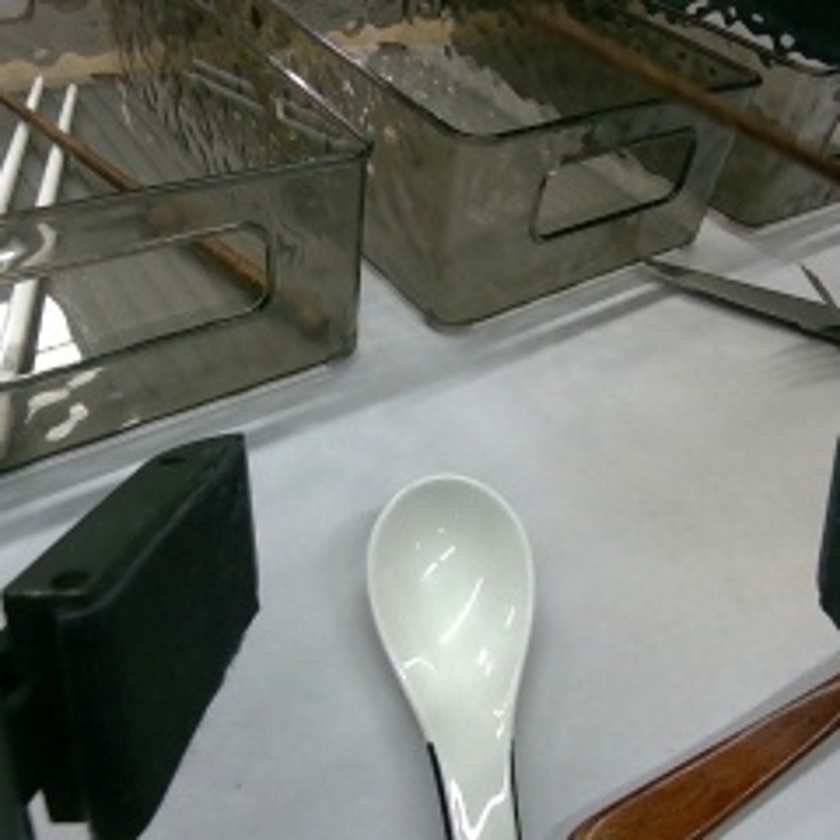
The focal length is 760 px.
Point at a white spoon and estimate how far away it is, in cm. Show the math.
Location: (449, 579)
Edges: (390, 658), (523, 658)
Size in the image = 523 - 390 = 133 px
Actual size ≈ 3.2 cm
Depth = focal length * actual size / size in the image = 760 * 3.2 / 133 = 18.3 cm
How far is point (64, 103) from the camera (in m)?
0.366
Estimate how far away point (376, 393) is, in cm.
25.4
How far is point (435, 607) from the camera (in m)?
0.187
